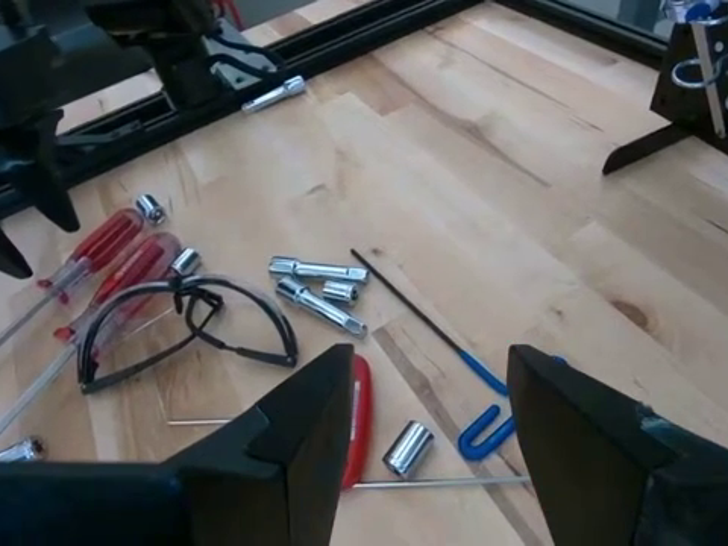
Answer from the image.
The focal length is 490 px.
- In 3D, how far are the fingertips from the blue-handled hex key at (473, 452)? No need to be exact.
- Straight-line range from the fingertips to the blue-handled hex key at (473, 452): 17 cm.
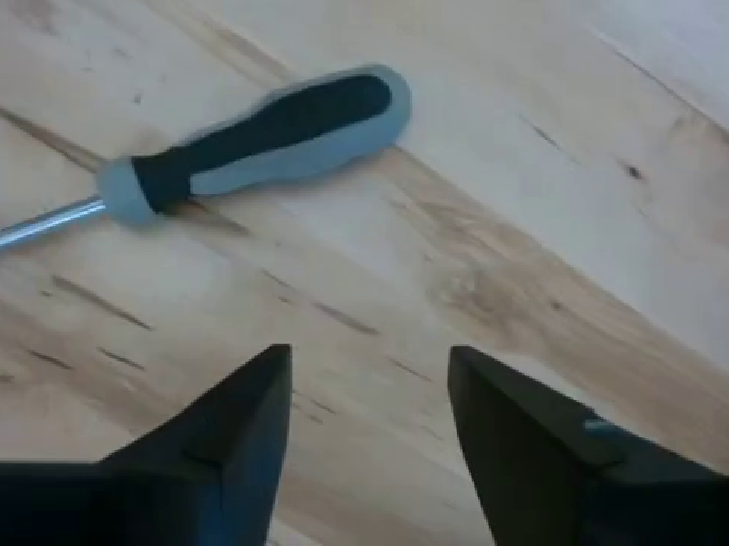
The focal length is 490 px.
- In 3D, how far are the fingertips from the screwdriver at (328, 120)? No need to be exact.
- Straight-line range from the fingertips to the screwdriver at (328, 120): 8 cm.
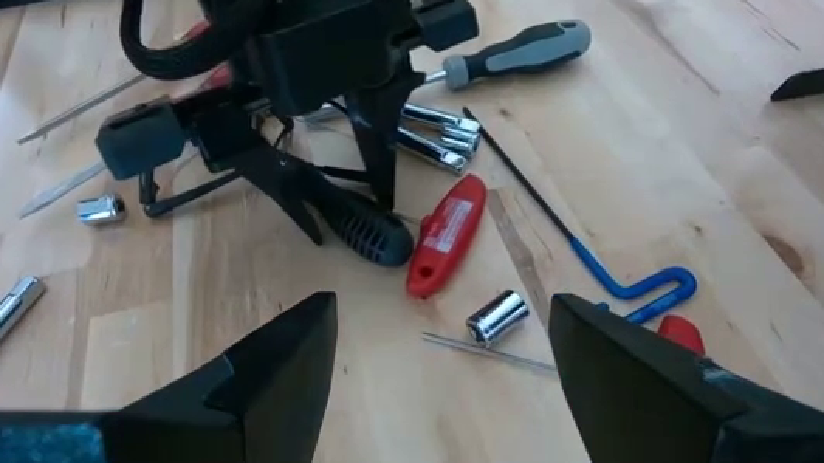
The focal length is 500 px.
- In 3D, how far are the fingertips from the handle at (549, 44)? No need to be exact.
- Straight-line range from the fingertips to the handle at (549, 44): 28 cm.
